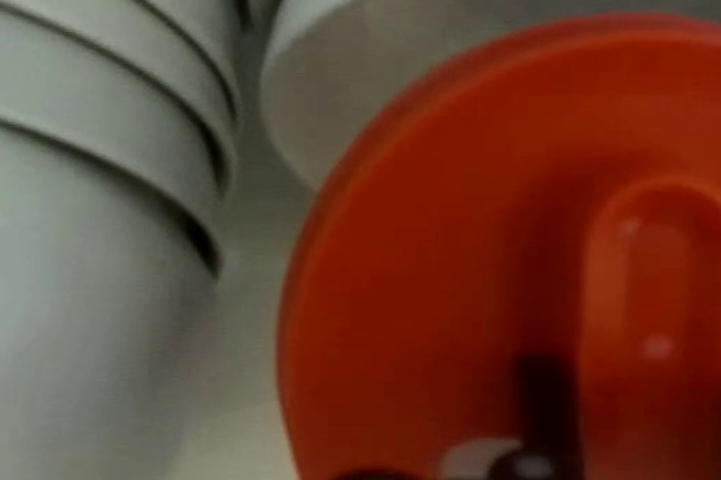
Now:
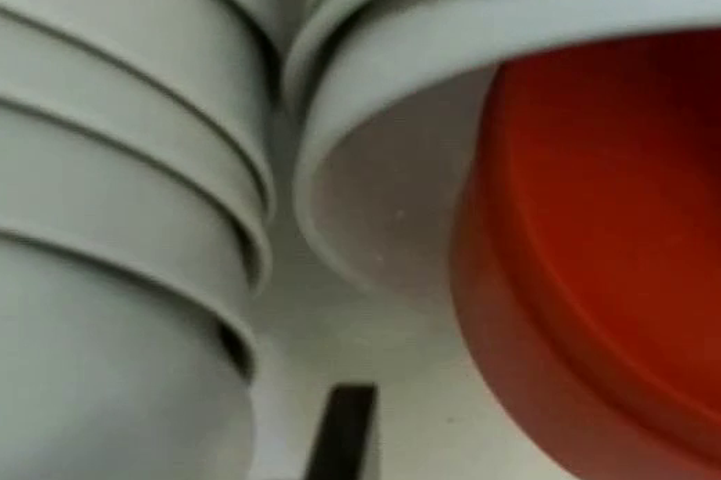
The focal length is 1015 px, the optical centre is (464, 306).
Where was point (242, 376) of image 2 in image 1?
[210, 272]
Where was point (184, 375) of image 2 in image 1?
[154, 260]
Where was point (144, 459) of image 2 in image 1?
[116, 332]
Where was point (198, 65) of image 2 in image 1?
out of view
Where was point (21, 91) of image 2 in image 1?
out of view
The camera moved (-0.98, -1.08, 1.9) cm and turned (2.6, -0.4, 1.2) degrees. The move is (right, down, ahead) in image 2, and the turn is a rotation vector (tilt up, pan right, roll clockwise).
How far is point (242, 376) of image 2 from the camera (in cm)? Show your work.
Match in image 1: (210, 272)
Lens distortion: small
Corrected for the turn = (210, 272) rotated by (-2.6, 0.4, -1.2) degrees = (217, 323)
Parallax in y = 323 - 376 = -53 px
Pixels from centre = 323 - 306 = 17 px
Depth = (focal length * move down - pixels from centre * move ahead) / parallax = (1015 * (-1.08) - 17 * 1.9) / (-53) = (-1096.2 - 32.3) / (-53) = -1128.5 / (-53) = 21.3 cm
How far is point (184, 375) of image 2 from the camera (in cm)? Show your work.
Match in image 1: (154, 260)
Lens distortion: small
Corrected for the turn = (154, 260) rotated by (-2.6, 0.4, -1.2) degrees = (162, 313)
Parallax in y = 313 - 375 = -62 px
Pixels from centre = 313 - 306 = 7 px
Depth = (focal length * move down - pixels from centre * move ahead) / parallax = (1015 * (-1.08) - 7 * 1.9) / (-62) = (-1096.2 - 13.3) / (-62) = -1109.5 / (-62) = 17.9 cm
